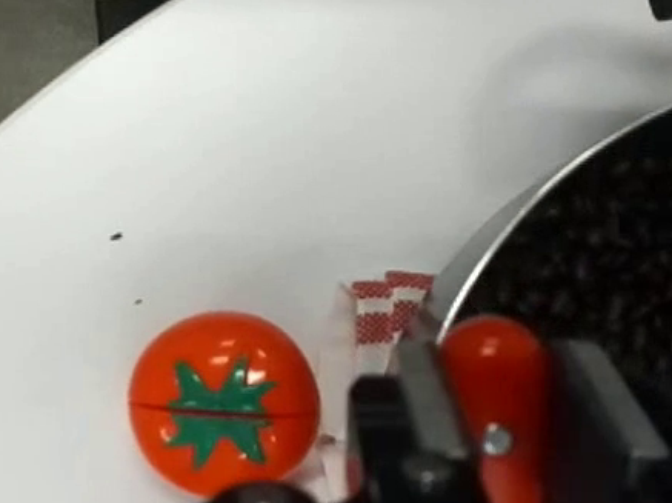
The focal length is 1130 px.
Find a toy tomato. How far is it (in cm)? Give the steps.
Pixel: (220, 385)
Opposite edges: (131, 423), (313, 378)
Apparent size = sqrt((313 - 131)^2 + (423 - 378)^2) = 187 px
Physical size ≈ 5.8 cm
Depth = focal length * physical size / apparent size = 1130 * 5.8 / 187 = 35.0 cm
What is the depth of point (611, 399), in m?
0.150
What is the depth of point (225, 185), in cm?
37.7
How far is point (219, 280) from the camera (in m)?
0.378
